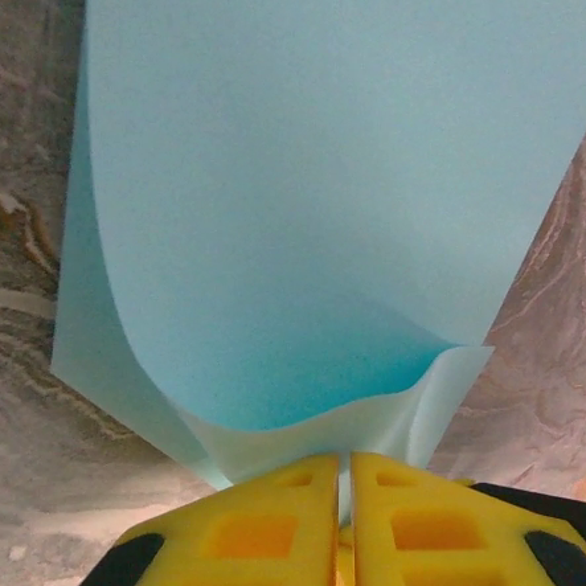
| measured fingertip distance to the teal paper at 320,156 | 2 inches |
